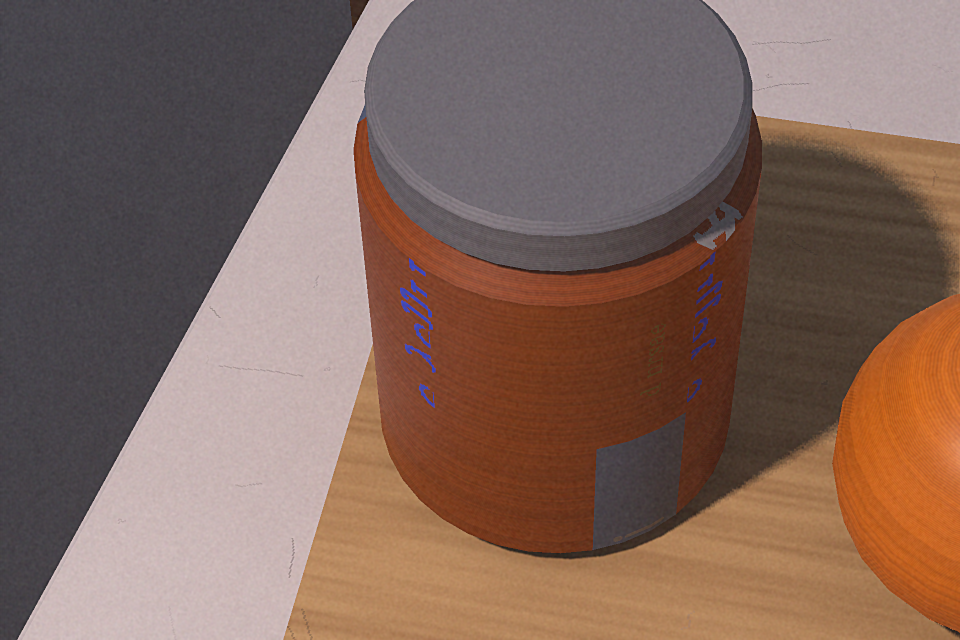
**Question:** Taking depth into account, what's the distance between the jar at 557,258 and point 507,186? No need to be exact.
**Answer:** 2 cm

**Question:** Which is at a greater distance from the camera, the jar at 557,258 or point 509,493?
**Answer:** point 509,493

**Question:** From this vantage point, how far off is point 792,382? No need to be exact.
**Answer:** 54 cm

